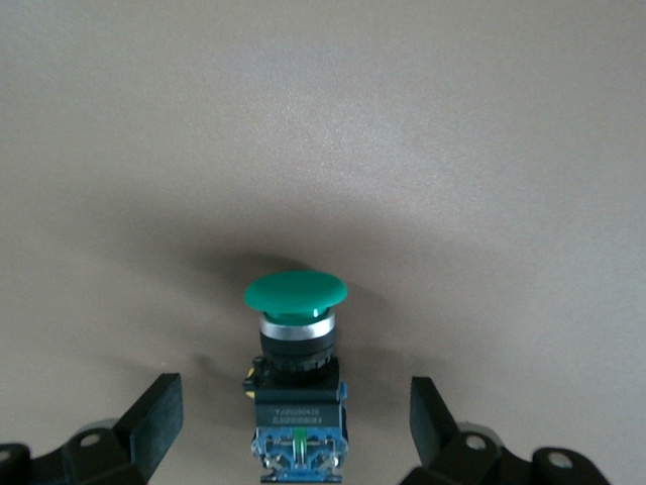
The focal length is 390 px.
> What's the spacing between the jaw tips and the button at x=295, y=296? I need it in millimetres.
48
